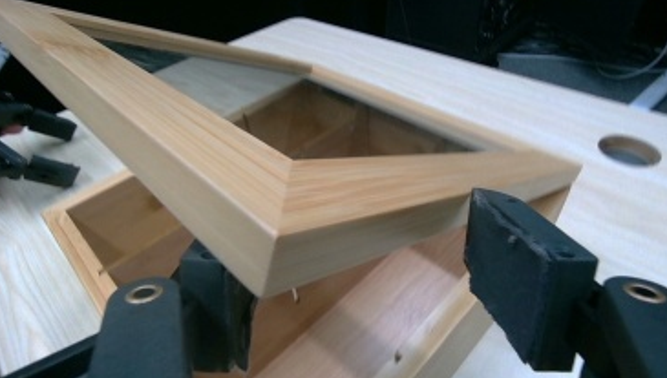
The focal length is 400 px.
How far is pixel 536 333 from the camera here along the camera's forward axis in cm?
6.9

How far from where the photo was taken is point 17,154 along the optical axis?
1.141ft

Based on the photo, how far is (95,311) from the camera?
0.277 meters

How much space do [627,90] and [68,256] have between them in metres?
1.937

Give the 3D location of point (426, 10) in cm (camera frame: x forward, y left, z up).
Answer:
(167.1, -39.3, 75.5)

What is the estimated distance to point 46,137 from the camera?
466 mm

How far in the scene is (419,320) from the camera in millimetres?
253

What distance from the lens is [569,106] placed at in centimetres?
43.1

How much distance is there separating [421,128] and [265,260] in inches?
9.29

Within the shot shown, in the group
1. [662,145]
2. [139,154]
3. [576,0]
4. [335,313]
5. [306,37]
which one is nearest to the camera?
[139,154]

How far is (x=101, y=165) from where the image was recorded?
415mm

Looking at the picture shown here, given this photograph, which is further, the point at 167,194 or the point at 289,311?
the point at 289,311

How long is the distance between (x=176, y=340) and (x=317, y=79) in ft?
1.041

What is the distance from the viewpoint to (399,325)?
251mm

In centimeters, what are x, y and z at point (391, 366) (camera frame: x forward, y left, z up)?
(16.0, -2.4, -7.2)

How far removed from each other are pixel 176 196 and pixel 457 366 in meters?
0.200

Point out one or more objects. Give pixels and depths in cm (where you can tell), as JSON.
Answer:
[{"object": "box", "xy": [377, 336], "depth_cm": 24.7}, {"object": "lid", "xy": [222, 156]}]

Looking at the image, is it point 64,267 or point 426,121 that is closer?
point 426,121
